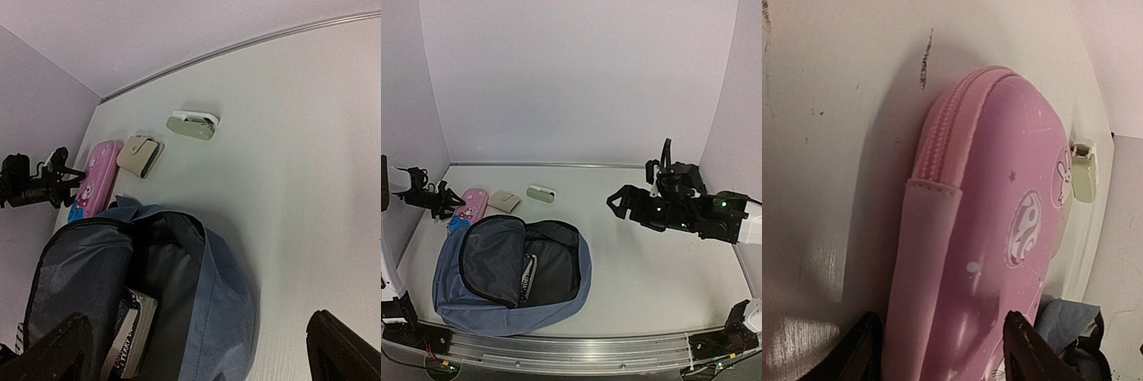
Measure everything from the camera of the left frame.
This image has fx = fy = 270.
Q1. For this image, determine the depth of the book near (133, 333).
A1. Approx. 33.5 cm

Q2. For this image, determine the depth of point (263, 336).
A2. Approx. 28.8 cm

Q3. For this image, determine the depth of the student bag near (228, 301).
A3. Approx. 25.7 cm

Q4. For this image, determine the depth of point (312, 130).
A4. Approx. 35.4 cm

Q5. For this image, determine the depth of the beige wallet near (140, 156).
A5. Approx. 53.3 cm

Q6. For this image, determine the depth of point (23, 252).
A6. Approx. 63.6 cm

